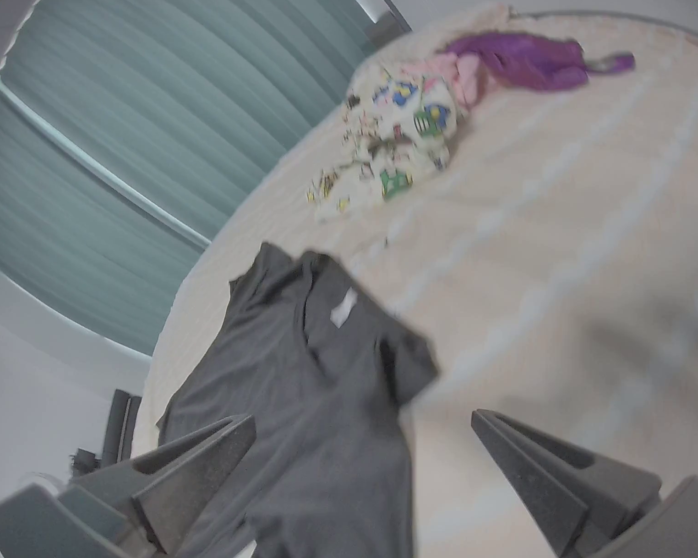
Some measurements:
From where the camera is, is the surface at [400, 137] the more distant one compared to the surface at [281, 87]?
Answer: Nope.
At what distance from the camera does the surface at [245, 407] appear, in cm? Round it.
Answer: 25 cm.
Which one is closer to the lens, the surface at [204, 188] or the surface at [521, 201], in this image?
Answer: The surface at [521, 201].
How far off is the surface at [466, 321] from whoever took this picture, in cm? Round it.
Answer: 15 cm.
Taking 30 cm as the threshold, is the surface at [482, 300] beyond it from the camera?
Answer: Nope.
Can you measure the surface at [204, 188] to the surface at [466, 321], in cm? Round it.
Answer: 172 cm.
